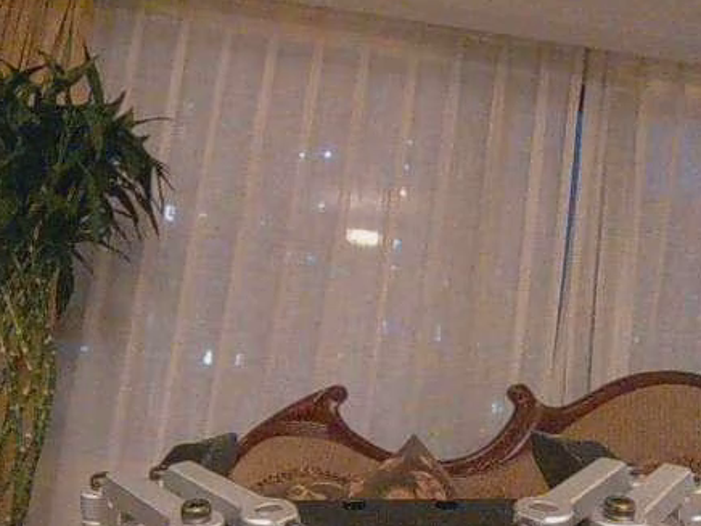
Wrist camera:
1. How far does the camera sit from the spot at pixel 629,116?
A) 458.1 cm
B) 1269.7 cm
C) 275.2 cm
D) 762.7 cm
C) 275.2 cm
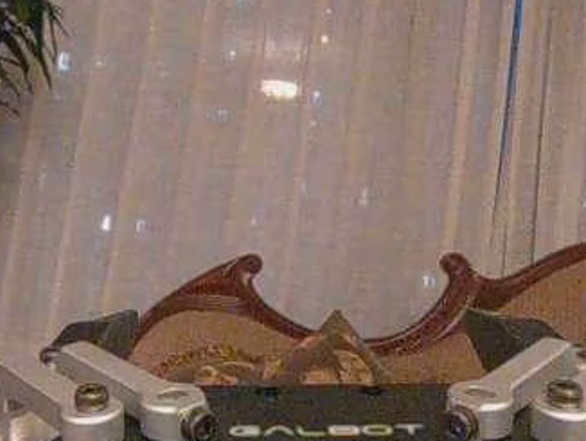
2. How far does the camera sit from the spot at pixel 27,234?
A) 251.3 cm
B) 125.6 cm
A) 251.3 cm
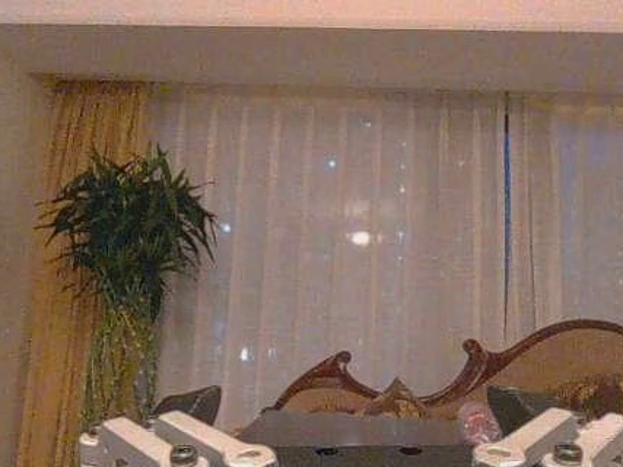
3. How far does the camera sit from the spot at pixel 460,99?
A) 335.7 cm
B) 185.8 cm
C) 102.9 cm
A) 335.7 cm
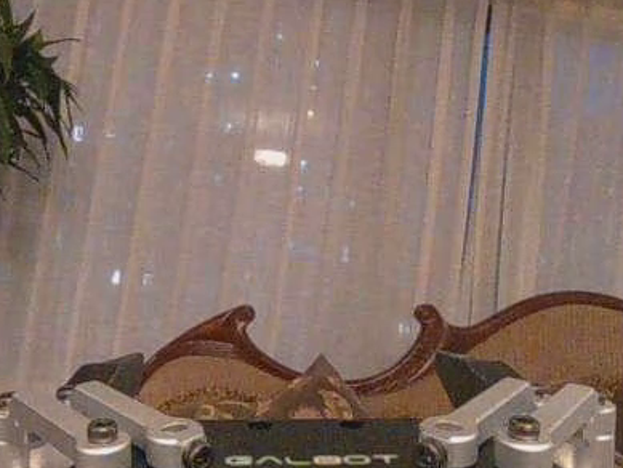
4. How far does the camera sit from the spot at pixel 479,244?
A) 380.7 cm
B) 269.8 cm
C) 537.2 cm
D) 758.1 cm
B) 269.8 cm
